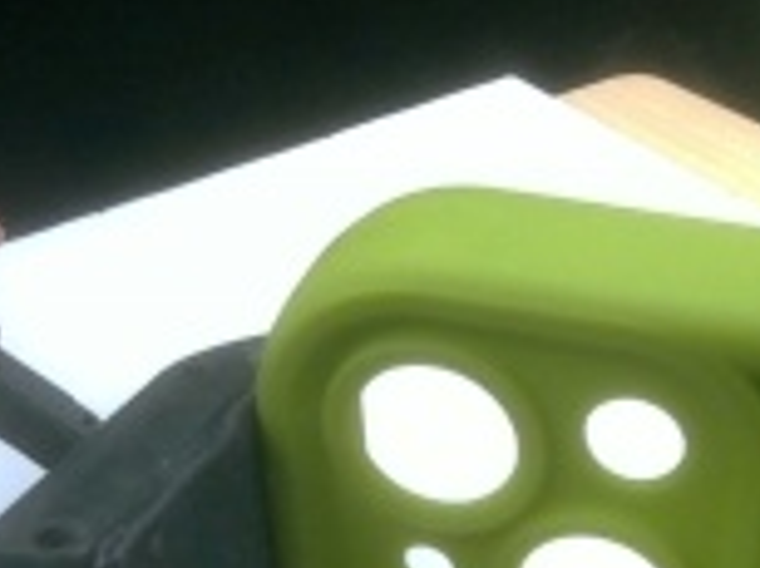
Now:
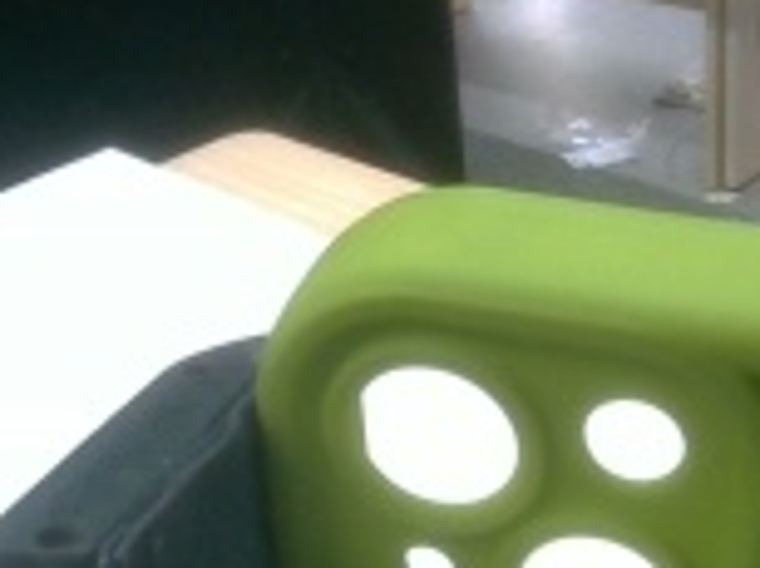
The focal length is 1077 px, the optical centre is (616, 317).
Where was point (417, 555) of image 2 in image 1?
moved
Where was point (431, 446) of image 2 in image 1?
moved
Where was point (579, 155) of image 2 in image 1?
out of view
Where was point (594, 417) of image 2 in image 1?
moved
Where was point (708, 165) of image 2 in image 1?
out of view
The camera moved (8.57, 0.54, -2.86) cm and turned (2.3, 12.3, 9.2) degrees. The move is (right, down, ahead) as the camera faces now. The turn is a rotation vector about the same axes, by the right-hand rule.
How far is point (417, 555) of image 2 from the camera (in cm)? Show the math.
Same point in image 1: it moved, so can't triangulate
Depth ~ 8.6 cm
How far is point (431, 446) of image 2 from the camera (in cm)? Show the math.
Same point in image 1: it moved, so can't triangulate
Depth ~ 8.2 cm
